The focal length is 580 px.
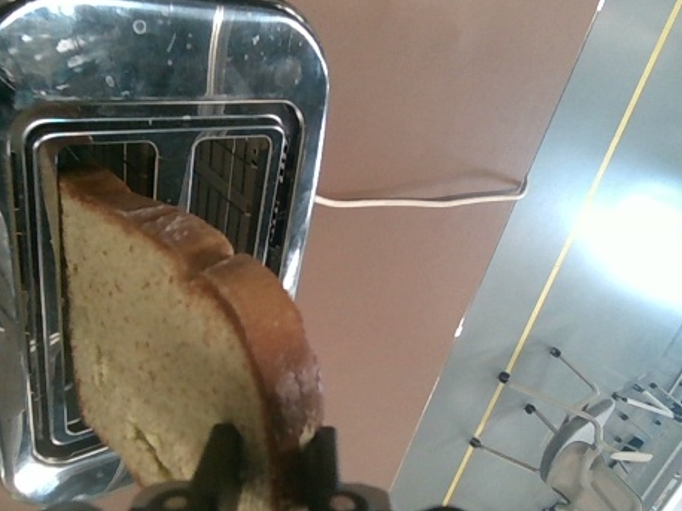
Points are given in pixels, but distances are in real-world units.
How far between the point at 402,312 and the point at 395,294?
0.041 metres

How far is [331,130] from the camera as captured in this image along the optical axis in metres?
0.513

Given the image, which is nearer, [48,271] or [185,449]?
[185,449]

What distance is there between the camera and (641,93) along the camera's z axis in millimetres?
2459

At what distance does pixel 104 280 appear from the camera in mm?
198

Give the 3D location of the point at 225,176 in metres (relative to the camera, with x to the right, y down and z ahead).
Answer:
(-0.055, -0.038, 0.273)

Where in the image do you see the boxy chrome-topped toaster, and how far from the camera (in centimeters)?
(133,55), 19.4 centimeters

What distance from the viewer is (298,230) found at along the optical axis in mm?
287

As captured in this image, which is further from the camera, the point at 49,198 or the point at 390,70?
the point at 390,70

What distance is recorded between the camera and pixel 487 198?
704 millimetres

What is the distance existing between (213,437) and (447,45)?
491mm

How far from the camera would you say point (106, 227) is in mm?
188

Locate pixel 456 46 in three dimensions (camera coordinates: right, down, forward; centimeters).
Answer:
(11.1, -20.2, 56.1)

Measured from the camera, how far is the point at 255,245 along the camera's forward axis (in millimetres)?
280

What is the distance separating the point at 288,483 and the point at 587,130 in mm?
2468

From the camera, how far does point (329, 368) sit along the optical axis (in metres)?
0.691

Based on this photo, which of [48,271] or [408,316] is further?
[408,316]

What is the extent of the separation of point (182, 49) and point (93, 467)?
0.201 m
